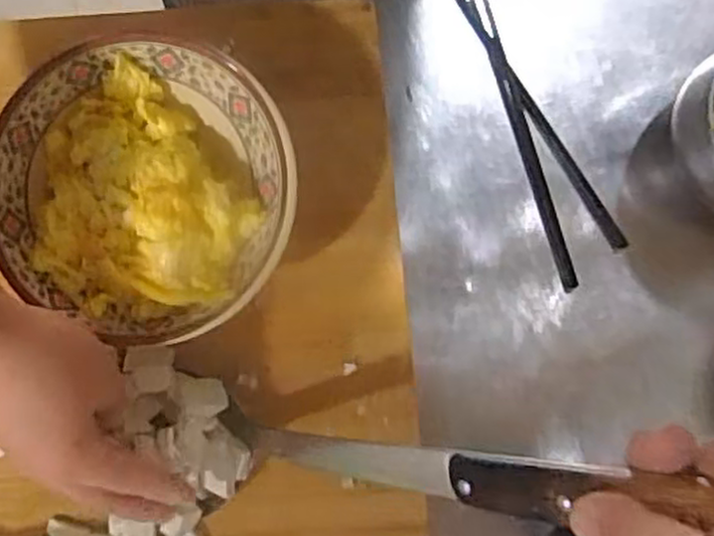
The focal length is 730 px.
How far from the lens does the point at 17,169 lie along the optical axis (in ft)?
1.277

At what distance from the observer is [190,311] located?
403 millimetres

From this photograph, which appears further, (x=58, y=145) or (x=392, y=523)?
(x=392, y=523)

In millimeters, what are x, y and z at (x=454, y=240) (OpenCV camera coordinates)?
(61, -21, 511)

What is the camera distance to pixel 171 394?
0.426 m

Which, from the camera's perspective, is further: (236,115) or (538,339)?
(538,339)

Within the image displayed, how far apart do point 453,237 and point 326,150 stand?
0.339ft

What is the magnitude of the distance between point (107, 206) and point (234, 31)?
0.158 meters

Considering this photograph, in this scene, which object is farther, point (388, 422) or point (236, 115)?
point (388, 422)

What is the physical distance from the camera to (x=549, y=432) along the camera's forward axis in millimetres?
510

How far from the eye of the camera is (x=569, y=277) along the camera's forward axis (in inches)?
20.39

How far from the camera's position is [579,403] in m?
0.515

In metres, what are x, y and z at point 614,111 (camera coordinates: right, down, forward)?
(0.169, -0.109, 0.531)

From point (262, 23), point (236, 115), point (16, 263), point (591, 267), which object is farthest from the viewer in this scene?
point (591, 267)

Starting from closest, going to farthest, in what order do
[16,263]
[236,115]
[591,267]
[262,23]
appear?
[16,263]
[236,115]
[262,23]
[591,267]

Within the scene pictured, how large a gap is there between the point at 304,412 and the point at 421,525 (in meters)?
0.091

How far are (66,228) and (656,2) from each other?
430mm

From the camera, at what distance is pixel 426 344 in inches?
20.04

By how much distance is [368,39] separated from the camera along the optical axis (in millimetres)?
476

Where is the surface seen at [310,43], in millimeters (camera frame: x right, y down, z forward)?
(-31, -148, 472)

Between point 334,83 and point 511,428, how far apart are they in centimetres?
24.3

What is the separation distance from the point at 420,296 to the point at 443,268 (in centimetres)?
2.4

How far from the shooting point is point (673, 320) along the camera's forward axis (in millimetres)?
527
